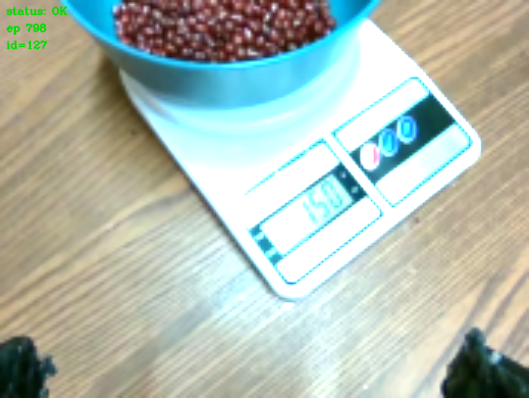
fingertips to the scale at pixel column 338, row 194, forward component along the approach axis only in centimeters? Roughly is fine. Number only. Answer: 15
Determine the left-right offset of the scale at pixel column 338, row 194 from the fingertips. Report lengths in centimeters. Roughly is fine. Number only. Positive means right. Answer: +5
